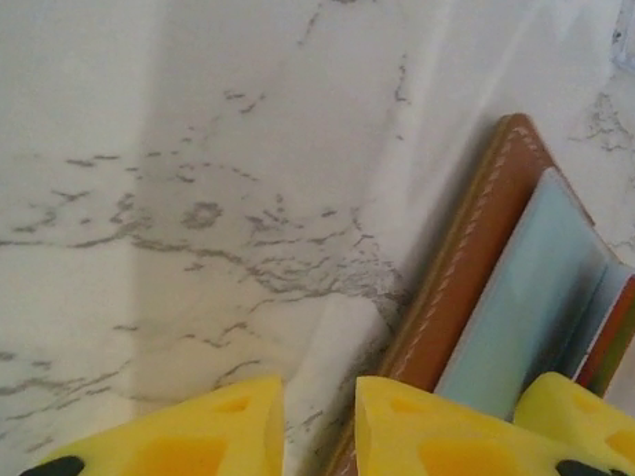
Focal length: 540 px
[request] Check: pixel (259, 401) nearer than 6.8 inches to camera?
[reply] Yes
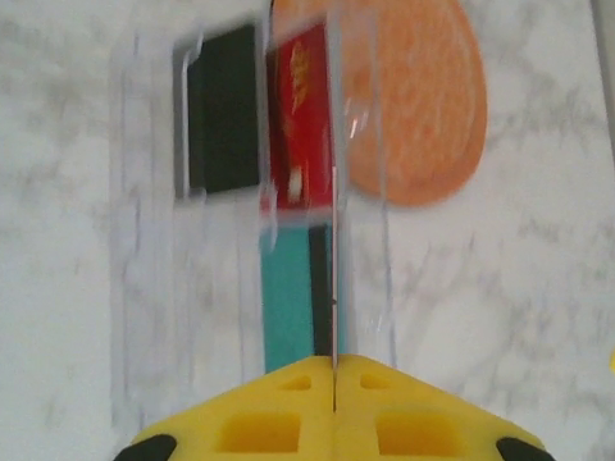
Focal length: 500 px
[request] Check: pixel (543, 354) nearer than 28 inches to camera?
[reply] Yes
